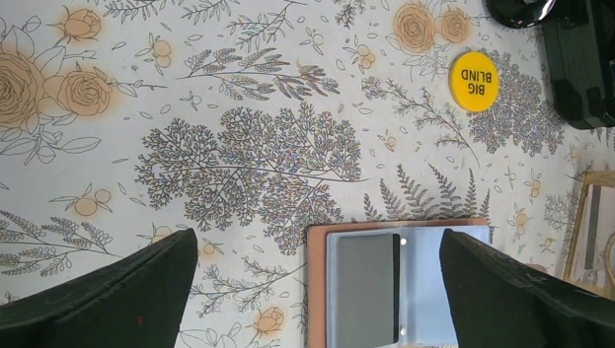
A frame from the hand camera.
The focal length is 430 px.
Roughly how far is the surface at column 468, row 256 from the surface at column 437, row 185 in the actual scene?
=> 23.4 cm.
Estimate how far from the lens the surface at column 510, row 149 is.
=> 37.4 cm.
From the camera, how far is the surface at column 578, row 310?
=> 7.5 cm.
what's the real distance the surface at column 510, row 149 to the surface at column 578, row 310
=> 33.1 cm.
